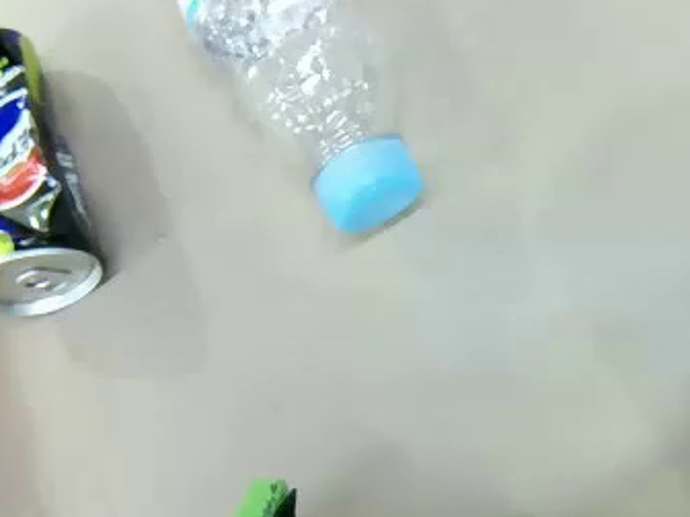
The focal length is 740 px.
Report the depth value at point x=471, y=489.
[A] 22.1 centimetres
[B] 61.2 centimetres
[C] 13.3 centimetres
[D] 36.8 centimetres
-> [A]
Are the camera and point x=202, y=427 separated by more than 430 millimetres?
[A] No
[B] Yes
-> [A]
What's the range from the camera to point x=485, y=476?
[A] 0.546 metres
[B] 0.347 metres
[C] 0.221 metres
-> [C]
